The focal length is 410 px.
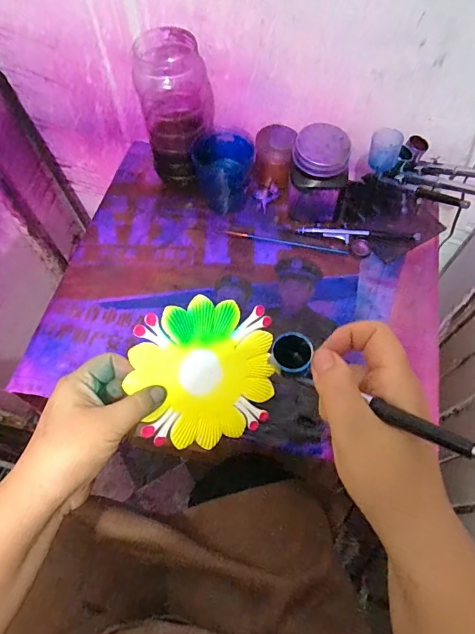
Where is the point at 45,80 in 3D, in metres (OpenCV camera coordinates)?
(-0.254, -0.313, 0.547)

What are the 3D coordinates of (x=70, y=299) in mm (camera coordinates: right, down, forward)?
(-196, -21, 487)

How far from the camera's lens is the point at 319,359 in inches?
9.44

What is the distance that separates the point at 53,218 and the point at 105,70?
0.320 meters

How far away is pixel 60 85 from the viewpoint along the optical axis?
1.806 ft

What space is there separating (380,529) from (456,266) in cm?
53.5

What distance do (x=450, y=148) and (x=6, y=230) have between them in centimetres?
64.2

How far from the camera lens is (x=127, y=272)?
506 millimetres

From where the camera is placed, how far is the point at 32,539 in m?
0.265

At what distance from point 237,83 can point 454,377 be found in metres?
0.496

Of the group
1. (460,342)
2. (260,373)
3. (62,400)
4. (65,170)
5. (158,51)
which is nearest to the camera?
(62,400)

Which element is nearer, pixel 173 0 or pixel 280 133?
pixel 173 0

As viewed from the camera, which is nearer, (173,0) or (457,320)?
(173,0)

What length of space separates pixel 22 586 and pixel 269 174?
49.2 cm

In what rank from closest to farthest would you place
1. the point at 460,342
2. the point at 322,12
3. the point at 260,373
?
the point at 260,373
the point at 322,12
the point at 460,342

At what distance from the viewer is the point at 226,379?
35.5cm

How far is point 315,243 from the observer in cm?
51.8

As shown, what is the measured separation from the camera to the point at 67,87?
552 millimetres

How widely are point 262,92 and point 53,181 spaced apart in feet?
1.348

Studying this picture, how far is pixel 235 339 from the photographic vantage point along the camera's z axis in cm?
35.4

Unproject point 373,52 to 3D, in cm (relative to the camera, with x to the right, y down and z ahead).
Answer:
(14.3, -27.8, 43.4)

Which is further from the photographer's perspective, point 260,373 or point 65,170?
point 65,170

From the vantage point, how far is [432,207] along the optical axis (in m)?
0.546
